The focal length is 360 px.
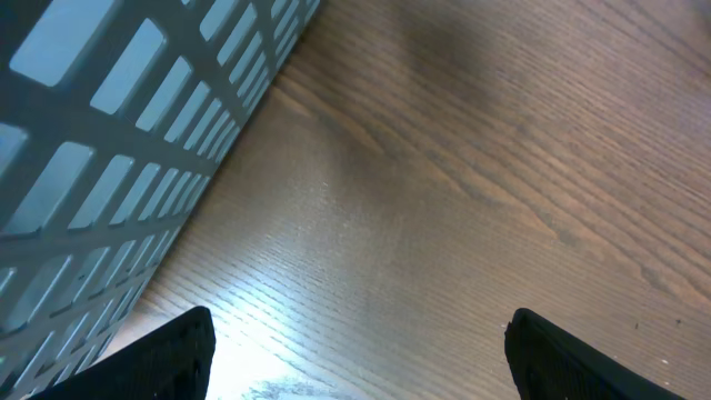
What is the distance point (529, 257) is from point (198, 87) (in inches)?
10.76

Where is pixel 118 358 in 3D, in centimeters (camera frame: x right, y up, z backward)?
(-4.5, -3.0, -6.7)

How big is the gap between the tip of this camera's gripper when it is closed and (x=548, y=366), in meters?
0.046

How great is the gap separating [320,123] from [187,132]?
147 mm

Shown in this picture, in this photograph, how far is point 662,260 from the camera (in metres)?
0.307

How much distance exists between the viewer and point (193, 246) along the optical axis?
274 millimetres

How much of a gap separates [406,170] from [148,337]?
237 mm

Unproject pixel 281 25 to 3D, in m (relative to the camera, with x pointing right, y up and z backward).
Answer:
(-0.040, 0.092, -0.189)

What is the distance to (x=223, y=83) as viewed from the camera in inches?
6.18

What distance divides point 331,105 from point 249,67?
0.117m

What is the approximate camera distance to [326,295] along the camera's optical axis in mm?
281

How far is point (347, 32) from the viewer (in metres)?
0.293

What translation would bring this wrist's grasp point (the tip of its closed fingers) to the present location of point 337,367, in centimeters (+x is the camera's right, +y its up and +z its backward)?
(-1.6, -9.6, -18.4)

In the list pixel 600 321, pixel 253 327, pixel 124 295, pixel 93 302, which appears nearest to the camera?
pixel 93 302

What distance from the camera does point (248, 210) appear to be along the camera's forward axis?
0.916 ft

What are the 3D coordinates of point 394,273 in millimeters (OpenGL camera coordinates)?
(29, -58, -287)

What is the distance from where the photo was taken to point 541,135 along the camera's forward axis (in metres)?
0.303

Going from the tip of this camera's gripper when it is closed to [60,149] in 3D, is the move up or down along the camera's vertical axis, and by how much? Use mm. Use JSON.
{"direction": "up", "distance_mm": 46}

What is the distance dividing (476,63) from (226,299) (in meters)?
0.277

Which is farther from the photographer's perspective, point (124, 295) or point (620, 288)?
point (620, 288)

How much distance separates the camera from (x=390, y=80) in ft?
0.965

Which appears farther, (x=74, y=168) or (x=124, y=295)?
(x=124, y=295)

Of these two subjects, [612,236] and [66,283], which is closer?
[66,283]

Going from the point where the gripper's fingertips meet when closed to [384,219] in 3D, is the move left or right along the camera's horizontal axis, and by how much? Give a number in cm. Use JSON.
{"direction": "right", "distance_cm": 2.2}

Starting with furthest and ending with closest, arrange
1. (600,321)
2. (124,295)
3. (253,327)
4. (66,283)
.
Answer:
(600,321), (253,327), (124,295), (66,283)

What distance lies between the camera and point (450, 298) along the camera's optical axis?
290 mm

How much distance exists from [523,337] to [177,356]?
8.0 cm
